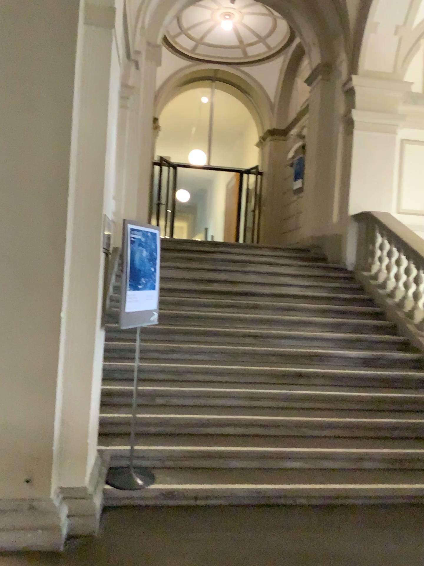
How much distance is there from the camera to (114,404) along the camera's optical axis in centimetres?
394

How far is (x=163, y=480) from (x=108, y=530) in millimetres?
553

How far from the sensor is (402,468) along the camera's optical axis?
369 cm

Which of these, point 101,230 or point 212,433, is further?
point 212,433

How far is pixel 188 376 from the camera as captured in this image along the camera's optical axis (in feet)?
14.6

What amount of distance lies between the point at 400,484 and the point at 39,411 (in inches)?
105

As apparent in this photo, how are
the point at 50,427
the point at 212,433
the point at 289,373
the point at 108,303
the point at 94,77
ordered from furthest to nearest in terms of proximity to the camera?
the point at 289,373
the point at 212,433
the point at 108,303
the point at 94,77
the point at 50,427

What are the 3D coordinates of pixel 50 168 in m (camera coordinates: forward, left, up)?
(2.73, 0.93, 0.63)

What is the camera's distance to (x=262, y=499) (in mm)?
3307

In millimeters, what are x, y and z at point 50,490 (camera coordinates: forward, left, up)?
(2736, 935, -1247)

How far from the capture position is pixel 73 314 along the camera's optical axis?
288cm

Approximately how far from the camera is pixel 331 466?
3668 millimetres

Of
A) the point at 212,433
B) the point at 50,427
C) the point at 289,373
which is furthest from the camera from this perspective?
the point at 289,373

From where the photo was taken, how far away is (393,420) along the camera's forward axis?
4195 millimetres

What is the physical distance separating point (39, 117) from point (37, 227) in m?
0.64

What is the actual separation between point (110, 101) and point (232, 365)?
2.75 meters

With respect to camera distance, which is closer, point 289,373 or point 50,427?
point 50,427

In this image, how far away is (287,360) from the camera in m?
4.88

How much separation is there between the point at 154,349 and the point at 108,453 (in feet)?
4.40

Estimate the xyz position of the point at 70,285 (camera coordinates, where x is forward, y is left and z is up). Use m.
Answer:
(2.88, 0.86, -0.05)

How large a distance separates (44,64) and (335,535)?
11.0 ft

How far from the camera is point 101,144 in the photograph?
2.96 meters
